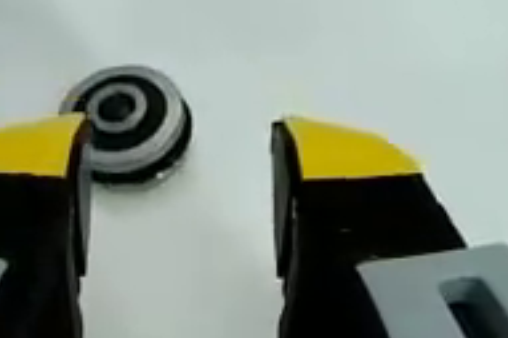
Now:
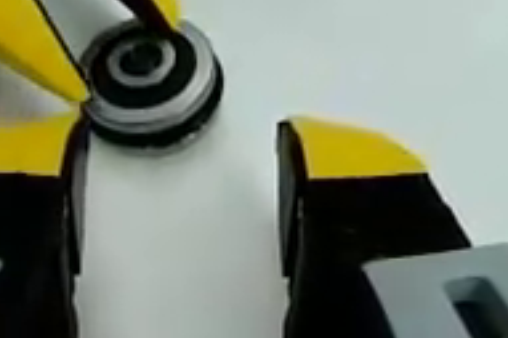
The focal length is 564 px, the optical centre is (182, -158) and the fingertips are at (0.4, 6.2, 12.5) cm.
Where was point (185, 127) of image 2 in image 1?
[159, 165]
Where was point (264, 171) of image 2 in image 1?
[236, 203]
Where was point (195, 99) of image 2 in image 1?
[167, 140]
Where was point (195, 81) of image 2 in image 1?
[166, 124]
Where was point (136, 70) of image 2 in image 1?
[113, 116]
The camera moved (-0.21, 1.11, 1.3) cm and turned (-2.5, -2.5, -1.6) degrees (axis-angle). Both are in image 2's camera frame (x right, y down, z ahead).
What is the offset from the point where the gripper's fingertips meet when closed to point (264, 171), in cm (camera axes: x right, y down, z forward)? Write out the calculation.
In image 1: (236, 203)
Lens distortion: too large to triangulate
Depth by eye ≈ 13.3 cm
Right of the camera ≈ 2.2 cm
Down from the camera ≈ 8.9 cm
Offset = (right, down, depth) - fingertips = (2.2, 8.9, 13.3) - (0.4, 6.2, 12.5) = (1.8, 2.7, 0.8) cm
Between the fingers? no
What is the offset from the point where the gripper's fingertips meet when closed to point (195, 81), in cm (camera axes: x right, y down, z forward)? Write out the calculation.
In image 1: (166, 124)
Lens distortion: too large to triangulate
Depth by eye ≈ 14.1 cm
Right of the camera ≈ 0.3 cm
Down from the camera ≈ 6.4 cm
Offset = (right, down, depth) - fingertips = (0.3, 6.4, 14.1) - (0.4, 6.2, 12.5) = (-0.1, 0.2, 1.6) cm
Between the fingers? no
